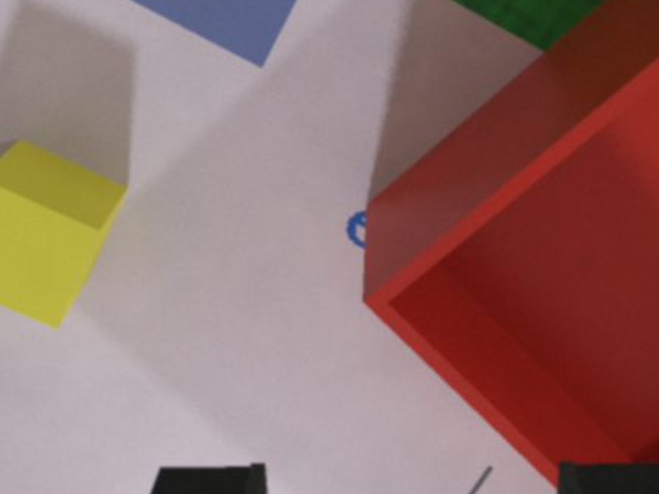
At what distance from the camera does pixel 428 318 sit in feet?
0.77

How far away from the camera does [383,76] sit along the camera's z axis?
0.26 m

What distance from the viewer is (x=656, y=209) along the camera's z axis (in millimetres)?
266

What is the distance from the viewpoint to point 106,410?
30.3cm

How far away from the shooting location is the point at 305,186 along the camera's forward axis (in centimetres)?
27.1

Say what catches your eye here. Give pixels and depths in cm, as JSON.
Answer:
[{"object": "block", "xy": [33, 232], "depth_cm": 24.7}]

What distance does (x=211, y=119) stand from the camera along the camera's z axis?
10.42 inches

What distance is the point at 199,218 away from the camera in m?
0.28

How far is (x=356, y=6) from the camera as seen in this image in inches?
9.88
